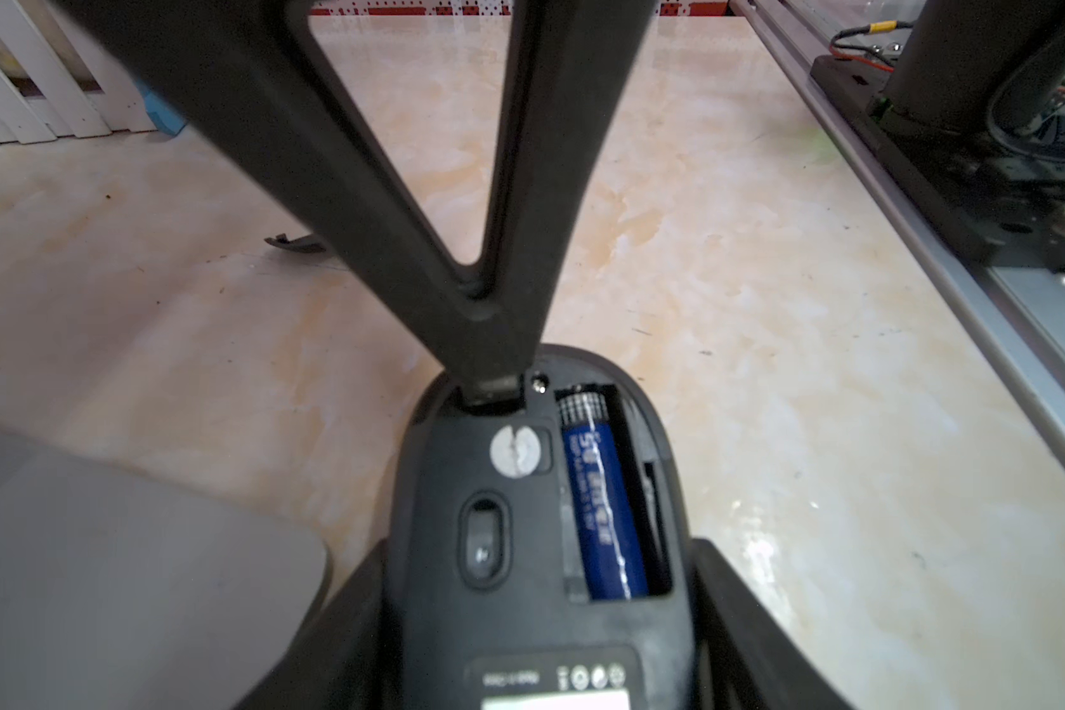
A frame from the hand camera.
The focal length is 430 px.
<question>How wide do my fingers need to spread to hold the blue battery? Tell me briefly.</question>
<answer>About 1.0 centimetres, judging by the image.</answer>
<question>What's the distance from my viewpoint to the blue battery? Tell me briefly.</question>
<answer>Looks like 7.6 centimetres.</answer>
